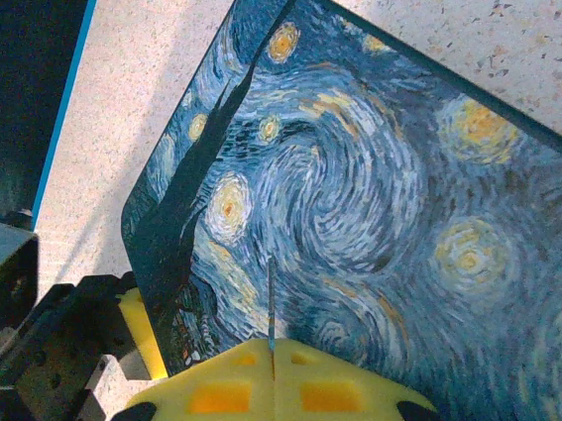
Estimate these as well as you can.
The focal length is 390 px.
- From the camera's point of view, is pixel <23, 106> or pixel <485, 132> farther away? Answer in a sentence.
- That's pixel <23, 106>.
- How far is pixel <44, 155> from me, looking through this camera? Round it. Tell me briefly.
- 60 cm, roughly.
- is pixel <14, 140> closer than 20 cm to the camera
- No
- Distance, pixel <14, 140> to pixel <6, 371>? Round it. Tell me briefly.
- Around 54 cm.
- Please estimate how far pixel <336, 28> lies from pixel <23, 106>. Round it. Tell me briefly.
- About 61 cm apart.
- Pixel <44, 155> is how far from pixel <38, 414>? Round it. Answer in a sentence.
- They're about 55 cm apart.
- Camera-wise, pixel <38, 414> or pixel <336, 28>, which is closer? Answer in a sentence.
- It looks like pixel <336, 28> is nearer.
